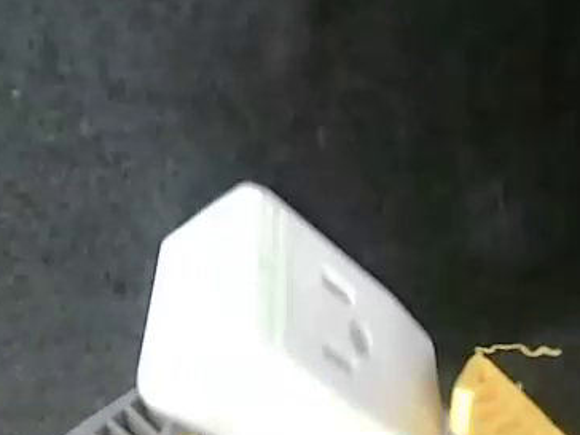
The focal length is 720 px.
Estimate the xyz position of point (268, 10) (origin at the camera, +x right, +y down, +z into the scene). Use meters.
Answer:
(-0.003, -0.025, 0.089)

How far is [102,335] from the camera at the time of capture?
12.7 centimetres

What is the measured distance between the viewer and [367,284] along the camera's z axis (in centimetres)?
11.5

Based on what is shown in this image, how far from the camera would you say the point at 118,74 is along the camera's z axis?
94 mm

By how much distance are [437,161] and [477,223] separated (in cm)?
1.4

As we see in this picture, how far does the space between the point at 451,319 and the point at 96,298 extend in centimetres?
6.1

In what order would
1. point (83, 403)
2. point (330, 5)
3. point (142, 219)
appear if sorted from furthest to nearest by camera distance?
point (83, 403) → point (142, 219) → point (330, 5)

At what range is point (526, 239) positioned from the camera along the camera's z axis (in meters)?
0.114

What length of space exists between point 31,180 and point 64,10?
28mm

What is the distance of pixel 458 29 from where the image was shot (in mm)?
92

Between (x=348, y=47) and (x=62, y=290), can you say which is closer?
(x=348, y=47)

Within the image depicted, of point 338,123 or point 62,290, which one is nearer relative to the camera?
point 338,123

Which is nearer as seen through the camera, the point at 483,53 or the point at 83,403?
the point at 483,53

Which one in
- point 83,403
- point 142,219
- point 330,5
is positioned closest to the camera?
point 330,5

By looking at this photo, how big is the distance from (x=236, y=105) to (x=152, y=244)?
0.094 feet

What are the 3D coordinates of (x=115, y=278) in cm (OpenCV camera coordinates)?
(-2.9, 1.0, 11.8)

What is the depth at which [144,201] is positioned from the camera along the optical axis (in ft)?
0.353

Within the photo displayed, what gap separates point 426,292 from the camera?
121 millimetres

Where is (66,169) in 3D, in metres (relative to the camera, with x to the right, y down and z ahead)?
(-0.032, -0.007, 0.104)

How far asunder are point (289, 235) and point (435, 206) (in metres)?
0.023

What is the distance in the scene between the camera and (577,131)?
10.2 centimetres

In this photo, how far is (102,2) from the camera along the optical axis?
3.46 inches
